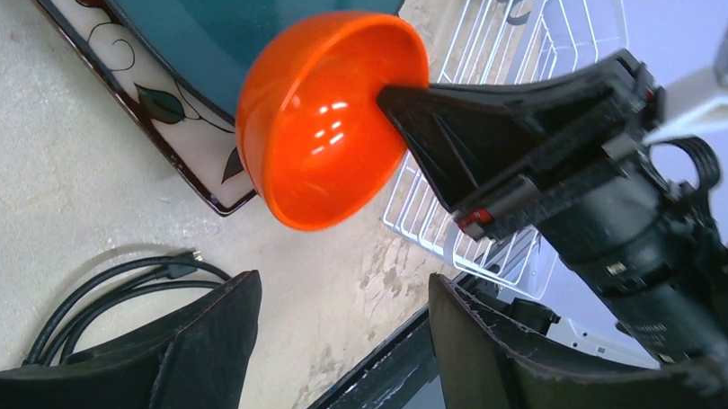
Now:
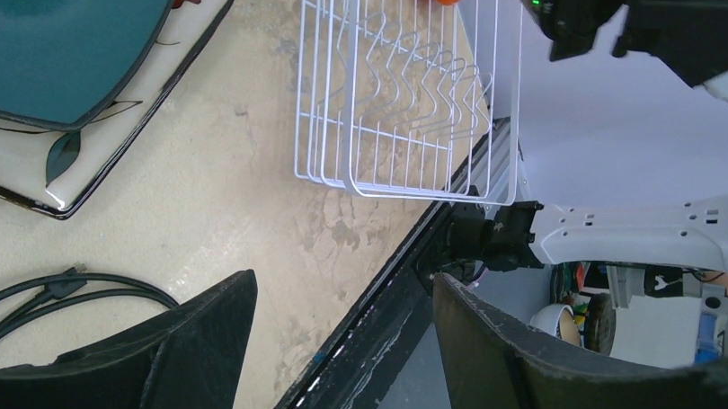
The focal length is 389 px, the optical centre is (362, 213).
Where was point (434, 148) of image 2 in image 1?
hidden
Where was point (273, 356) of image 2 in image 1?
[302, 378]
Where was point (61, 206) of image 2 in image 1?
[227, 204]
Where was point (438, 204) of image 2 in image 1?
[467, 274]
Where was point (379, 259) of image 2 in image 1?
[409, 311]
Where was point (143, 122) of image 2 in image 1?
hidden
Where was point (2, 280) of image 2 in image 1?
[133, 247]
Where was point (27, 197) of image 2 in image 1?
[207, 189]
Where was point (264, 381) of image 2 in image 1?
[287, 400]
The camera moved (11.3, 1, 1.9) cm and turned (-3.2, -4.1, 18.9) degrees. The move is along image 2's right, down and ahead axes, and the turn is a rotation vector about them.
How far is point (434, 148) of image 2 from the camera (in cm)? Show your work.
Match in image 1: hidden, so can't triangulate
Estimated depth ≈ 57.5 cm
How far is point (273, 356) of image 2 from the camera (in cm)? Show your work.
Match in image 1: (302, 378)
Lens distortion: small
Corrected for the turn = (302, 378) rotated by (3.2, 4.1, -18.9) degrees = (382, 358)
Shift in x = 382 − 273 = 109 px
Pixels from centre = 382 − 362 = 20 px
Depth = (focal length × move right − pixels from centre × move ahead) / shift = (389 × 11.3 − 20 × 1.9) / 109 = (4395.7 − 38) / 109 = 4357.7 / 109 = 40.0 cm
